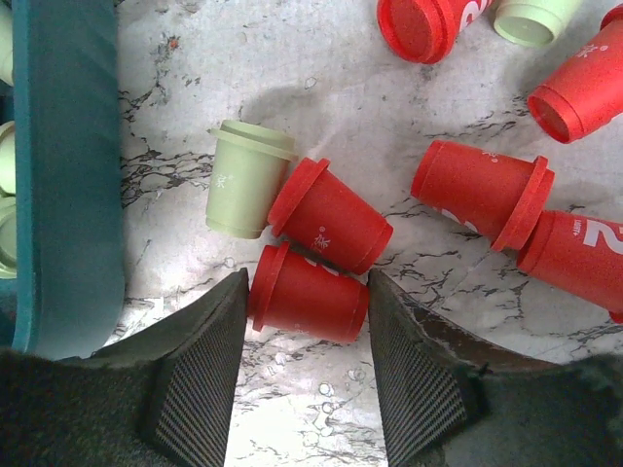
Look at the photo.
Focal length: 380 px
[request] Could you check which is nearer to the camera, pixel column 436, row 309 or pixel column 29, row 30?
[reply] Pixel column 29, row 30
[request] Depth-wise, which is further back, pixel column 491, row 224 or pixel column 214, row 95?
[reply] Pixel column 214, row 95
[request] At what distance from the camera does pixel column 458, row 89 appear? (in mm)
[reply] 162 millimetres
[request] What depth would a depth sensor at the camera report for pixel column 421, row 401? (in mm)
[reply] 73 millimetres
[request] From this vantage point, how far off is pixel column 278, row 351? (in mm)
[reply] 170 millimetres
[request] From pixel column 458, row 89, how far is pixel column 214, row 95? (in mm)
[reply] 110 millimetres
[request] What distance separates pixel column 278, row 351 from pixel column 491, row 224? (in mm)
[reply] 102 millimetres
